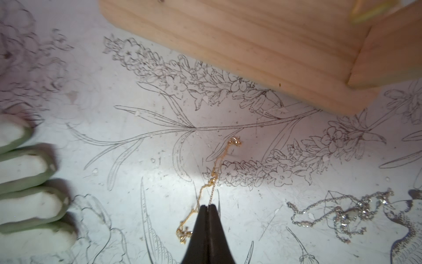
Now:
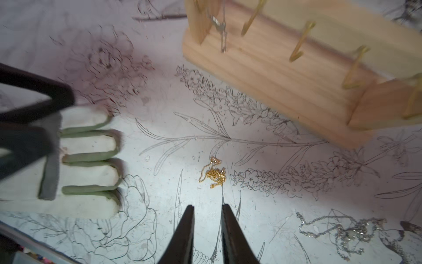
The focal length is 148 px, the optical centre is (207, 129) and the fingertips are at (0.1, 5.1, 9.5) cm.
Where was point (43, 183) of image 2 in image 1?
out of view
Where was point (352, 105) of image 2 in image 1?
[352, 53]
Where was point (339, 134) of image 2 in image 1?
[336, 99]
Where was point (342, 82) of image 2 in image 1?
[337, 19]
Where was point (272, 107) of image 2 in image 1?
[244, 76]
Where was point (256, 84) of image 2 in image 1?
[218, 46]
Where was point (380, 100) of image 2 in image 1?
[395, 38]
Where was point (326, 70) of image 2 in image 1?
[314, 6]
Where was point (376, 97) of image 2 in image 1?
[388, 35]
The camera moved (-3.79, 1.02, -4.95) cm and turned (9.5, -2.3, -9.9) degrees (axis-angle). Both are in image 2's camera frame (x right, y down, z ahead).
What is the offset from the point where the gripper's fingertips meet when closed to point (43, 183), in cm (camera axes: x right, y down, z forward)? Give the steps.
Match in image 1: out of view, so can't triangulate
Depth ≈ 21.1 cm
Right of the camera ≈ -23.3 cm
Down from the camera ≈ 7.2 cm
From the fingertips = (right, down, depth) - fingertips = (-23.3, 7.2, 21.1) - (0.1, 5.1, 9.5) = (-23.4, 2.1, 11.6) cm
Between the fingers? no
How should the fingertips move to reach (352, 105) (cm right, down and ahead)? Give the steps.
Match in image 1: (352, 53)
Lens distortion: small
Corrected for the turn = (352, 53) rotated by (-9.5, 2.3, 9.9) degrees = (364, 105)
Disparity in x = 364 - 352 = 12 px
Pixels from centre = 364 - 207 = 157 px
Depth = (focal length · move right - pixels from centre · move ahead) / disparity = (148 · (-3.79) - 157 · (-4.95)) / 12 = (-560.92 - (-777.15)) / 12 = 216.23 / 12 = 18.0 cm
Right of the camera ≈ 17.7 cm
Down from the camera ≈ -2.7 cm
From the fingertips = (right, down, depth) - fingertips = (17.7, -2.7, 18.0) - (0.1, 5.1, 9.5) = (17.6, -7.8, 8.5) cm
Between the fingers? no
